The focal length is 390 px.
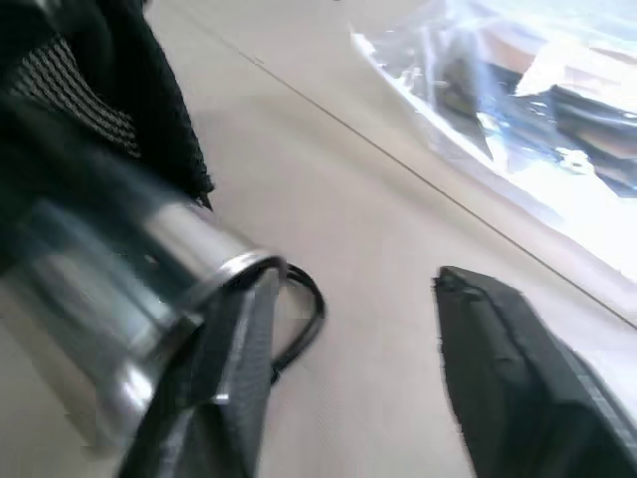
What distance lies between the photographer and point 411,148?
215mm

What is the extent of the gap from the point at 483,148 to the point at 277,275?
155 millimetres

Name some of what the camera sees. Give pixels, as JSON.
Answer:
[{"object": "small shiny steel cup", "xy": [119, 300]}]

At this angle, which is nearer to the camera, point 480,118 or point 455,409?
point 455,409

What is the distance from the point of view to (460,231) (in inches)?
6.96

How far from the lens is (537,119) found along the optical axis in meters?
0.20

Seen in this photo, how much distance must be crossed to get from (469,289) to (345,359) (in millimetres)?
57

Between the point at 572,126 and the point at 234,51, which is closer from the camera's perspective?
the point at 572,126

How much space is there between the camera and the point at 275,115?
0.732ft

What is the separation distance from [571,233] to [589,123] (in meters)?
0.07

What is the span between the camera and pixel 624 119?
0.20m

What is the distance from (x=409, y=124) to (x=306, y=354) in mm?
158

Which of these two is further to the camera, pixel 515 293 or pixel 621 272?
pixel 621 272

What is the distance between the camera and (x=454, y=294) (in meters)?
0.08

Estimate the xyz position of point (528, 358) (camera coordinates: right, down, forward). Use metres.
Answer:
(0.034, 0.019, 0.061)

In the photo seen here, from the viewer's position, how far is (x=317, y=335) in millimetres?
130

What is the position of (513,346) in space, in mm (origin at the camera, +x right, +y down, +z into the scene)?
(33, 18, 64)

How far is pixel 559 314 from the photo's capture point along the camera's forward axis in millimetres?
150
